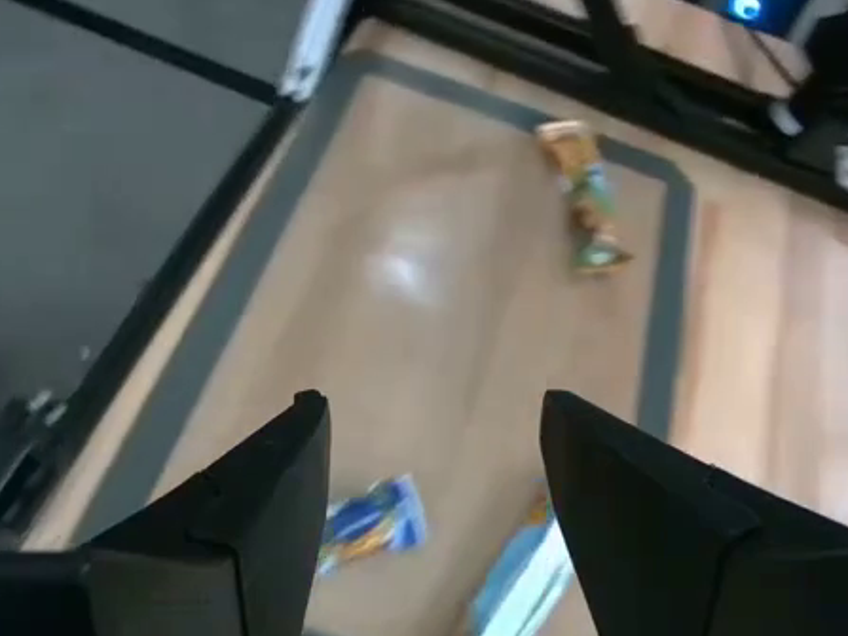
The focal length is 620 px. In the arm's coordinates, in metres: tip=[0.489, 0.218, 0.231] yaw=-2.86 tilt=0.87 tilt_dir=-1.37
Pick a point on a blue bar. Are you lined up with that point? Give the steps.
Blue bar: pixel (365, 519)
Spot straight below the gripper: (367, 580)
Offset right in the picture: about -0.003 m
Offset up in the picture: about 0.026 m
Picture right, in the arm's axes = (cos(yaw), sin(yaw)) = (cos(-2.86), sin(-2.86)) = (-0.961, -0.278)
Picture up, in the arm's axes = (-sin(yaw), cos(yaw)) = (0.278, -0.961)
Move = offset right * picture right + offset up * picture up = -0.003 * (-0.961, -0.278) + 0.026 * (0.278, -0.961) = (0.010, -0.024) m
Goal = tip + move = (0.489, 0.218) + (0.010, -0.024) = (0.499, 0.194) m
Length of the move = sqrt(0.010^2 + (-0.024)^2) = 0.026 m
Lined up (within 0.02 m)? 0.026 >= 0.02, so no
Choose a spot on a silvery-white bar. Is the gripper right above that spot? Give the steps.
Silvery-white bar: pixel (518, 570)
Spot straight below the gripper: (367, 580)
Offset right in the picture: about 0.074 m
Offset up in the picture: about 0.004 m
Picture right, in the arm's axes = (cos(yaw), sin(yaw)) = (cos(-2.86), sin(-2.86)) = (-0.961, -0.278)
Picture up, in the arm's axes = (-sin(yaw), cos(yaw)) = (0.278, -0.961)
Move = offset right * picture right + offset up * picture up = 0.074 * (-0.961, -0.278) + 0.004 * (0.278, -0.961) = (-0.070, -0.024) m
Goal = tip + move = (0.489, 0.218) + (-0.070, -0.024) = (0.419, 0.194) m
Length of the move = sqrt((-0.070)^2 + (-0.024)^2) = 0.074 m
Lined up (within 0.02 m)? 0.074 >= 0.02, so no
